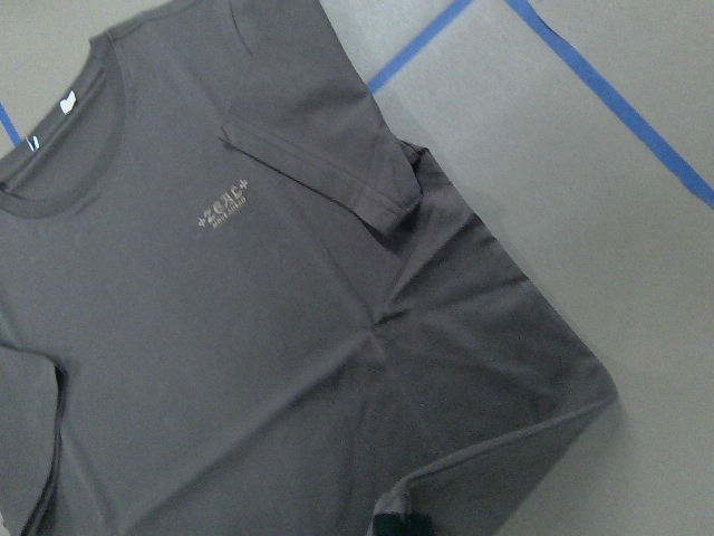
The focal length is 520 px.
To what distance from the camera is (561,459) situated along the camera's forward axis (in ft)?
1.049

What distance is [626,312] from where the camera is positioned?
0.313 m

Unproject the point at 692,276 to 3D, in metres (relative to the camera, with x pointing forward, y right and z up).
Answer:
(0.303, 0.197, -0.006)

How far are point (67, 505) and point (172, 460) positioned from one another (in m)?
0.119

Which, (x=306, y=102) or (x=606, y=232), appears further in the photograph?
(x=306, y=102)

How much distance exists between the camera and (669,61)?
1.028 ft

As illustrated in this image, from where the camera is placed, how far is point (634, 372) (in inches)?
12.19

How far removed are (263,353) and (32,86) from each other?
0.353 meters

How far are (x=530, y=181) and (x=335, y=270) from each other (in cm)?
14.7

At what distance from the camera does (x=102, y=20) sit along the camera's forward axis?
46.9cm

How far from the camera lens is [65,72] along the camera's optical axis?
1.572ft

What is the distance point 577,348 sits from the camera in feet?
1.048

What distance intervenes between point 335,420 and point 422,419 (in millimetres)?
63

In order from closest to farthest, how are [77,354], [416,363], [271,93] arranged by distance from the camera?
1. [416,363]
2. [271,93]
3. [77,354]

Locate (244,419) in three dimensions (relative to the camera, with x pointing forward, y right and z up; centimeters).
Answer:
(39.1, -8.6, -11.6)

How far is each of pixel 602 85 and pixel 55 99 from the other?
1.532 ft

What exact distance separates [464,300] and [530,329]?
45 millimetres

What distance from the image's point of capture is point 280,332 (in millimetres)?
387

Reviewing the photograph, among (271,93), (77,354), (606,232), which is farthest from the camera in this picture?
(77,354)

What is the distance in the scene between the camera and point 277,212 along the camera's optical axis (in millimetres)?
394

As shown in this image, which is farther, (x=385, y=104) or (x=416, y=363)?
(x=385, y=104)

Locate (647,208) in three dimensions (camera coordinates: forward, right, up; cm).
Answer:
(31.3, 17.6, 3.5)

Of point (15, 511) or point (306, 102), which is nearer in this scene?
point (306, 102)
